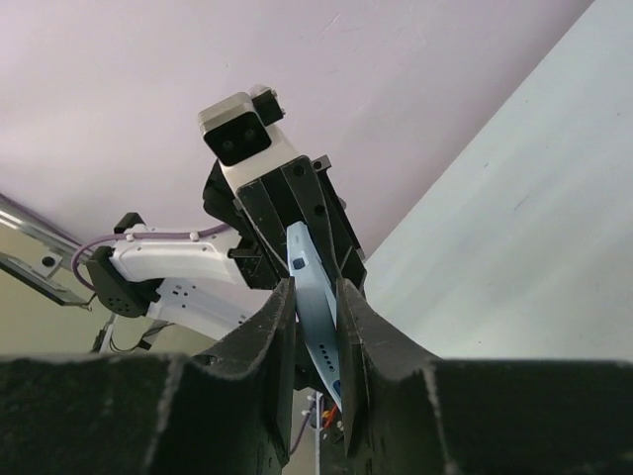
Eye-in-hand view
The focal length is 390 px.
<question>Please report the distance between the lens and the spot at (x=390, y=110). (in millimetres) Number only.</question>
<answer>743</answer>
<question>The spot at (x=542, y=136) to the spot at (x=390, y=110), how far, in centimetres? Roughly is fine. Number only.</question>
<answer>28</answer>
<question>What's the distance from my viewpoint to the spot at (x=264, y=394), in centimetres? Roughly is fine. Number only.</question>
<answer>6</answer>
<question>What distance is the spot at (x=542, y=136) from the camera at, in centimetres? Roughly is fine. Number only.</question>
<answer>55</answer>
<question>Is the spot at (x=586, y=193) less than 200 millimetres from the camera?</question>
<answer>No.</answer>
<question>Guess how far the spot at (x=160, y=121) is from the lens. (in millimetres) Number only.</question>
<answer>737</answer>
